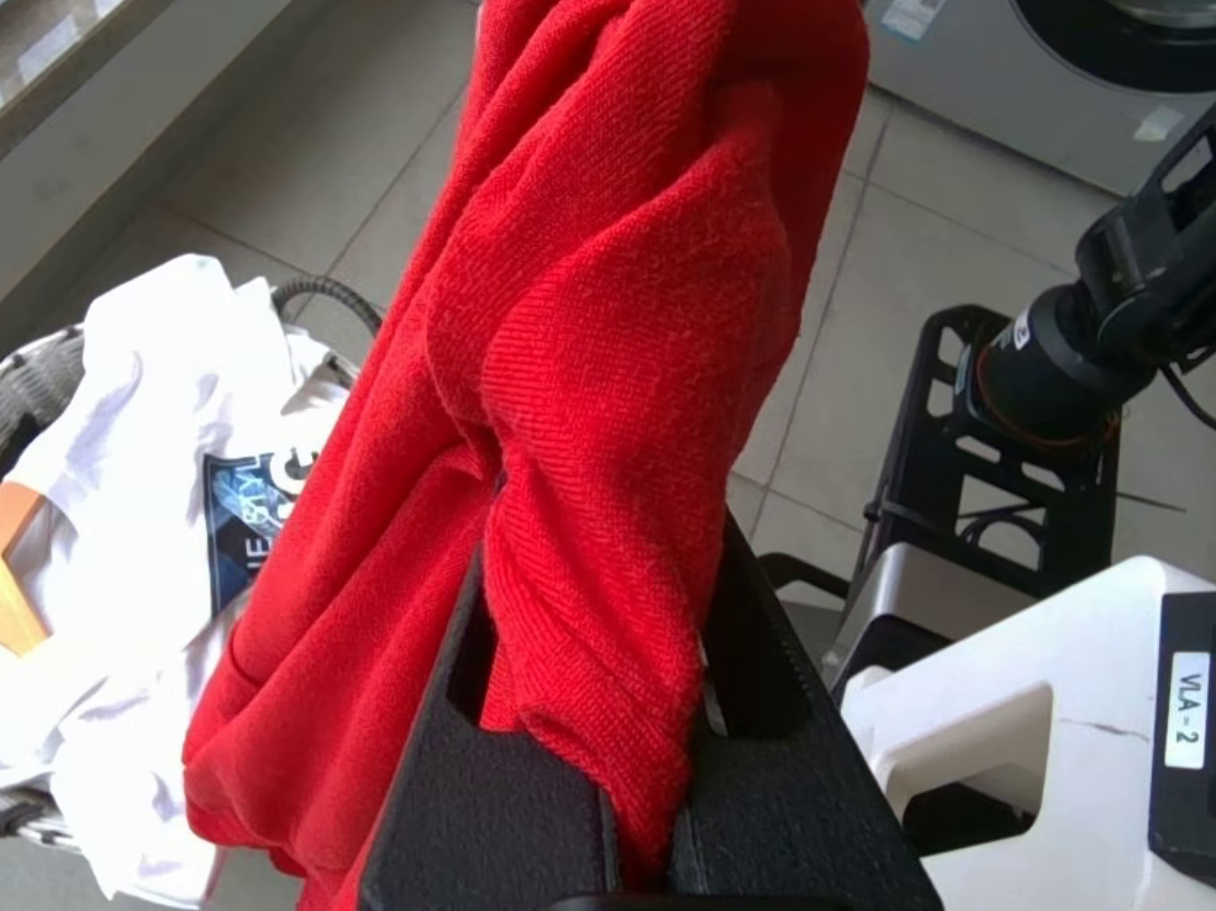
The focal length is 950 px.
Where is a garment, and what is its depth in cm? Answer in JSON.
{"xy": [167, 466], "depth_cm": 63.8}
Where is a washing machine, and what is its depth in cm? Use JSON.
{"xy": [1127, 53], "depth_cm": 118.5}
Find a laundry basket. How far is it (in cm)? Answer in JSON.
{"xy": [18, 393], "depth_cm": 67.5}
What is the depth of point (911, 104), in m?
1.497
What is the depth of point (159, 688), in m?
0.581
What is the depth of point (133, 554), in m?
0.615
